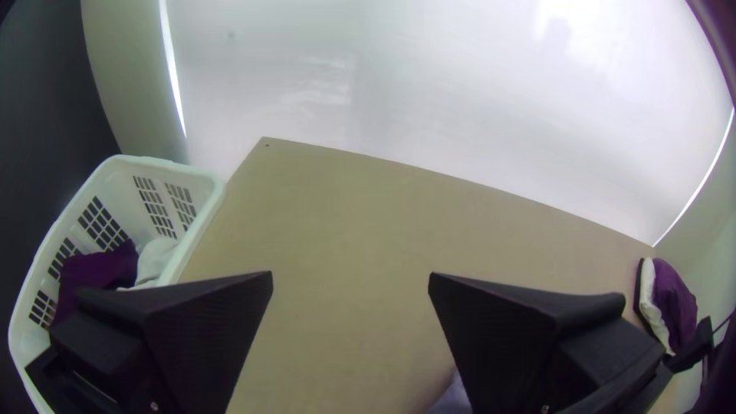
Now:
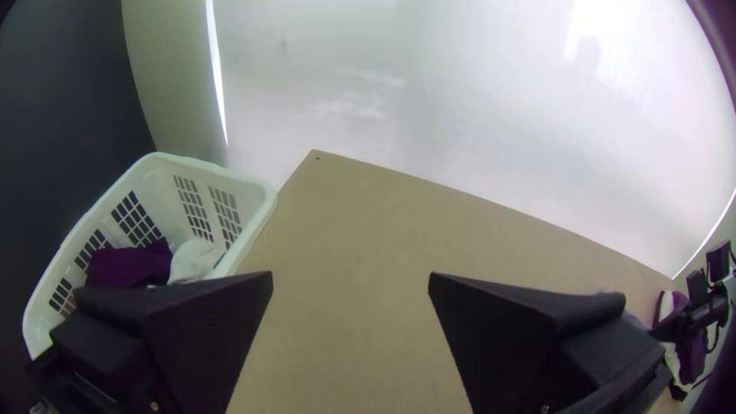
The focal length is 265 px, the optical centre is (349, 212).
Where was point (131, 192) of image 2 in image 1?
[95, 198]
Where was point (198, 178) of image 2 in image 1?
[155, 176]
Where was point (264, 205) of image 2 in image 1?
[212, 196]
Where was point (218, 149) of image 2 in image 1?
[178, 144]
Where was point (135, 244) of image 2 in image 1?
[103, 248]
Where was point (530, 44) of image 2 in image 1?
[483, 15]
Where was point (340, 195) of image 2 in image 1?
[289, 180]
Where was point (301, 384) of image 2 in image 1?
[255, 374]
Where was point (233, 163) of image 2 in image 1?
[192, 156]
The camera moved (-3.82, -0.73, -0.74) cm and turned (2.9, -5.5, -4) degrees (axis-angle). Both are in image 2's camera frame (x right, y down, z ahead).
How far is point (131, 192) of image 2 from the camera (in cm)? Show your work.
Same point in image 1: (95, 198)
Lens distortion: too large to triangulate
Estimated depth ≈ 45.9 cm
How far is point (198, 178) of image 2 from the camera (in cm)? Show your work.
Same point in image 1: (155, 176)
Lens distortion: too large to triangulate
Estimated depth ≈ 47.4 cm
